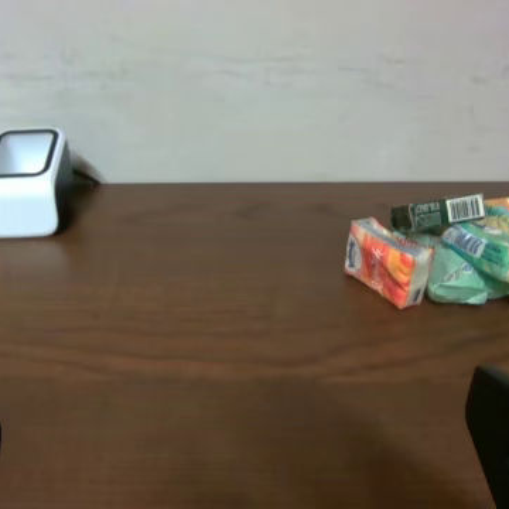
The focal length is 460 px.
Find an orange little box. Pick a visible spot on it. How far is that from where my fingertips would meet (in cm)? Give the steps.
Where the fingertips would meet: pixel (219, 421), depth: about 9.5 cm
Orange little box: pixel (386, 260), depth: about 36.8 cm
Forward = object depth - fingertip depth = 36.8 - 9.5 = 27.3 cm
Right of the fingertips: about 13.4 cm
Down from the fingertips: about -2.8 cm
Total distance = sqrt(forward^2 + right^2 + down^2) = sqrt(27.3^2 + 13.4^2 + (-2.8)^2) = 30.5 cm
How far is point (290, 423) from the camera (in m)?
0.288
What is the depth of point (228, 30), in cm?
52.4
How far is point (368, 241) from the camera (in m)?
0.383
